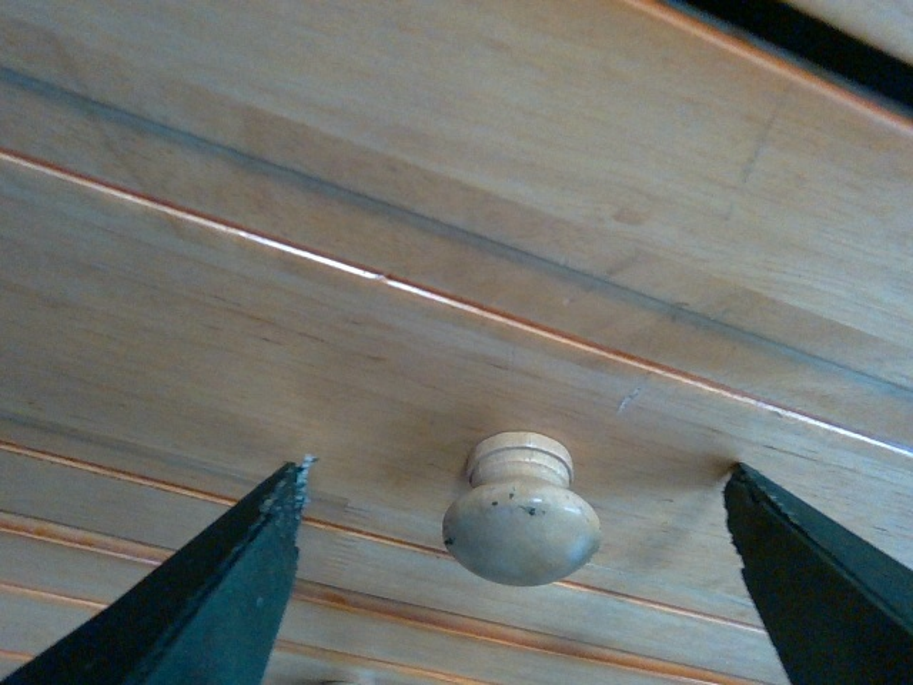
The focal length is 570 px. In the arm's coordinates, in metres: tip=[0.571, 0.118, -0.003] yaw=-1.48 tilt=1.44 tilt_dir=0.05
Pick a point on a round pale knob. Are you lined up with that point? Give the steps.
Round pale knob: at (521, 530)
Spot straight below the gripper: (501, 477)
Offset right in the image ≈ 0.001 m
Offset up in the image ≈ -0.015 m
Image right, in the arm's axes = (cos(yaw), sin(yaw)) = (cos(-1.48), sin(-1.48)) = (0.091, -0.996)
Image up, in the arm's axes = (-sin(yaw), cos(yaw)) = (0.996, 0.091)
Move = offset right * image right + offset up * image up = 0.001 * (0.091, -0.996) + (-0.015) * (0.996, 0.091) = (-0.015, -0.002) m
New position = tip + move = (0.571, 0.118) + (-0.015, -0.002) = (0.556, 0.116) m
Length of the move = sqrt((-0.015)^2 + (-0.002)^2) = 0.015 m
Lined up (within 0.02 m)? 0.015 < 0.02, so yes
